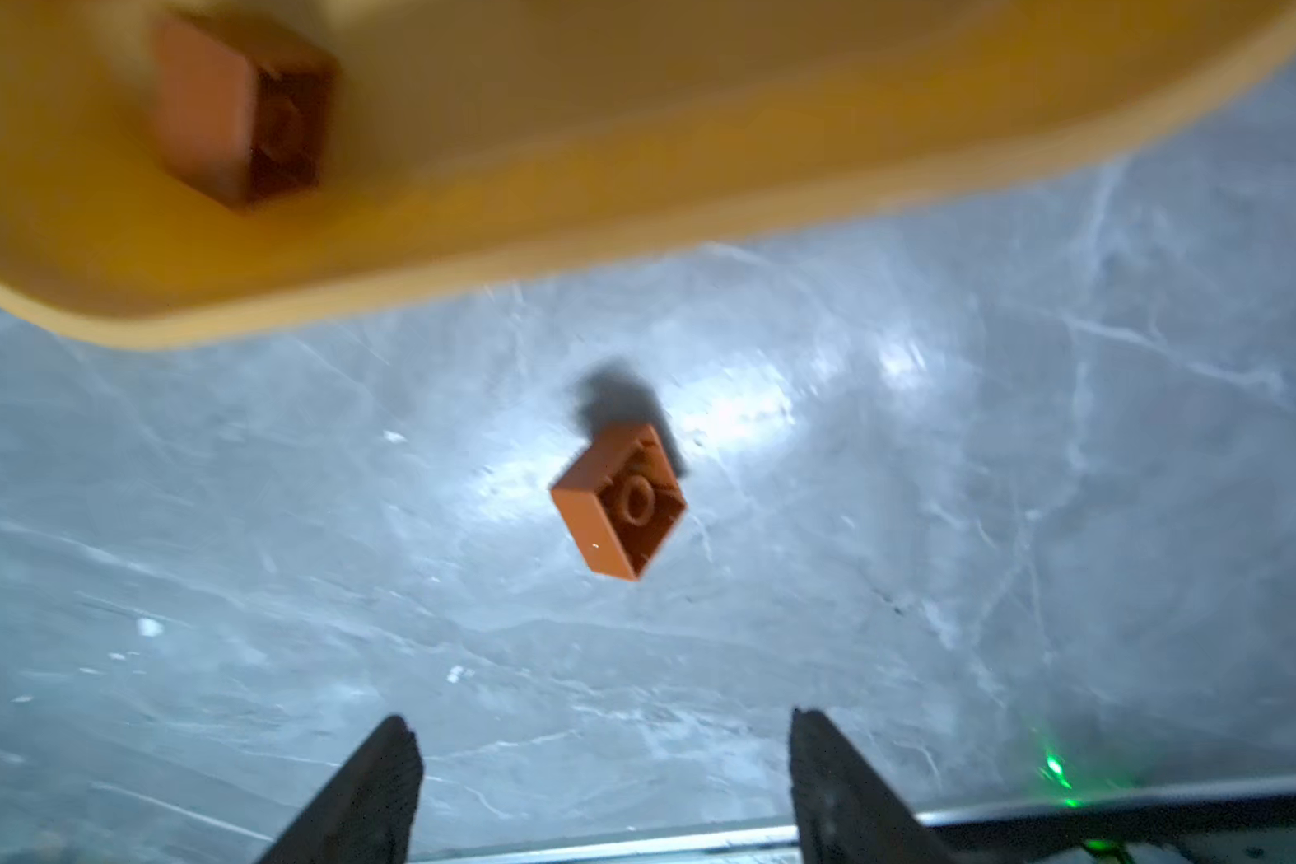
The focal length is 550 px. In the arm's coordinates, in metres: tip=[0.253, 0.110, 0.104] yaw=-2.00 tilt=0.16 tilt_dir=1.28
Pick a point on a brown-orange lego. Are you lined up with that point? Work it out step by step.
Brown-orange lego: pixel (618, 493)
Spot straight below the gripper: (640, 481)
Offset right in the picture ~ -0.006 m
Offset up in the picture ~ -0.001 m
Picture right, in the arm's axes = (cos(yaw), sin(yaw)) = (cos(-2.00), sin(-2.00)) = (-0.416, -0.909)
Picture up, in the arm's axes = (-sin(yaw), cos(yaw)) = (0.909, -0.416)
Move = offset right * picture right + offset up * picture up = -0.006 * (-0.416, -0.909) + (-0.001) * (0.909, -0.416) = (0.002, 0.006) m
New position = tip + move = (0.253, 0.110) + (0.002, 0.006) = (0.255, 0.116) m
Distance to move = sqrt(0.002**2 + 0.006**2) = 0.006 m
Lined up (within 0.02 m)? 0.006 < 0.02, so yes
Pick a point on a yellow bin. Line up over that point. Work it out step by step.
Yellow bin: pixel (656, 99)
Spot straight below the gripper: (640, 481)
Offset right in the picture ~ -0.002 m
Offset up in the picture ~ 0.094 m
Picture right, in the arm's axes = (cos(yaw), sin(yaw)) = (cos(-2.00), sin(-2.00)) = (-0.416, -0.909)
Picture up, in the arm's axes = (-sin(yaw), cos(yaw)) = (0.909, -0.416)
Move = offset right * picture right + offset up * picture up = -0.002 * (-0.416, -0.909) + 0.094 * (0.909, -0.416) = (0.086, -0.037) m
New position = tip + move = (0.253, 0.110) + (0.086, -0.037) = (0.339, 0.073) m
Distance to move = sqrt(0.086**2 + (-0.037)**2) = 0.094 m
Lined up to begin with (within 0.02 m)? 0.094 >= 0.02, so no
